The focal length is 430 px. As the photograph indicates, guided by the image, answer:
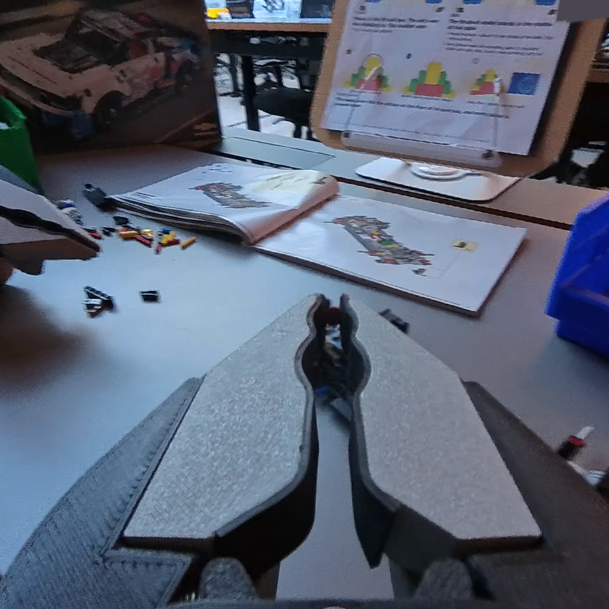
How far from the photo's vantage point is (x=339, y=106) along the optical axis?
0.63 meters

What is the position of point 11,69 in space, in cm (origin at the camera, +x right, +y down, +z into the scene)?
(-46.9, -37.3, 77.0)

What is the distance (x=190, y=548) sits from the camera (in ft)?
0.20

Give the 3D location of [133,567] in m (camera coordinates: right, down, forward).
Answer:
(-0.024, 0.037, 0.059)

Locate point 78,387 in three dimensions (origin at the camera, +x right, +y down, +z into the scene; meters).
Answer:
(-0.161, 0.062, 0.319)

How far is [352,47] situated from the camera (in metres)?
0.62

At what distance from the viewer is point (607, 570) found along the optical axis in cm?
5.4

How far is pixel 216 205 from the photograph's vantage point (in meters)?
0.57

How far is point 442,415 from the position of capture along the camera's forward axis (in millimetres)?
83

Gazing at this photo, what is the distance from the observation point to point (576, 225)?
294 millimetres

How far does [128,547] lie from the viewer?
0.204 ft

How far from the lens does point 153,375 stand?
326mm
